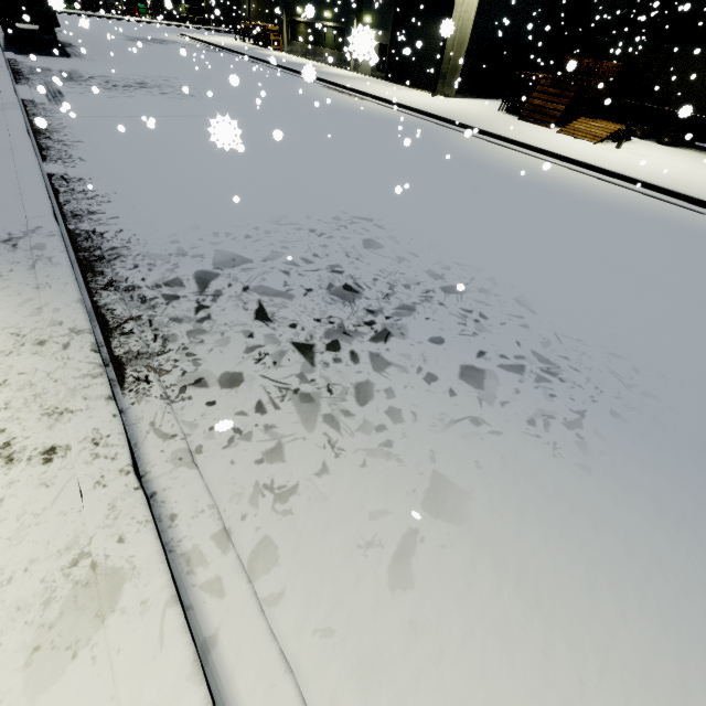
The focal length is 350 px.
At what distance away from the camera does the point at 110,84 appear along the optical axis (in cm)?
1470

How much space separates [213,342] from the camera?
13.6 feet

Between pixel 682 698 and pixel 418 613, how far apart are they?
172cm

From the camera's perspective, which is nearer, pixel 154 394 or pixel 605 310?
pixel 154 394

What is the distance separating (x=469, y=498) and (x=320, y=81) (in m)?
26.6

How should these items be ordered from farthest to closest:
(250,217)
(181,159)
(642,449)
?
1. (181,159)
2. (250,217)
3. (642,449)

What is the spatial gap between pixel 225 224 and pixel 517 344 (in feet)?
17.5

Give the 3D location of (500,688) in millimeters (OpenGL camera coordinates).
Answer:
(915, -2087, -2193)

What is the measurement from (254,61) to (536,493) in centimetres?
3453

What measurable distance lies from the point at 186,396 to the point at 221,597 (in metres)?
1.88

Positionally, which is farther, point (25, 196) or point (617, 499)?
point (25, 196)

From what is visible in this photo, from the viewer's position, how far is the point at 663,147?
17.0 m

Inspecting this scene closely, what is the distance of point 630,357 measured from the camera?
4.82 m

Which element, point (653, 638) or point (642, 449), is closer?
point (653, 638)

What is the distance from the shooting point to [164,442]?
10.0ft

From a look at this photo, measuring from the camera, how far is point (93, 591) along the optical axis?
2.10 metres

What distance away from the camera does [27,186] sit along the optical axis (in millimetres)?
6004

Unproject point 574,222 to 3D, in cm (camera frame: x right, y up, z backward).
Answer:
(539, 319, -860)

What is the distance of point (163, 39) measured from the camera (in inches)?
1287

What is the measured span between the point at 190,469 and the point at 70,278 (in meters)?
3.07

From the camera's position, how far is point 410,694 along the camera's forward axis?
6.99ft

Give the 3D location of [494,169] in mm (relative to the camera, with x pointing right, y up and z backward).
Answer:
(4605, 5967, -11469)

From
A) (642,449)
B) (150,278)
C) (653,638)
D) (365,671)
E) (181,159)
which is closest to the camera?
(365,671)
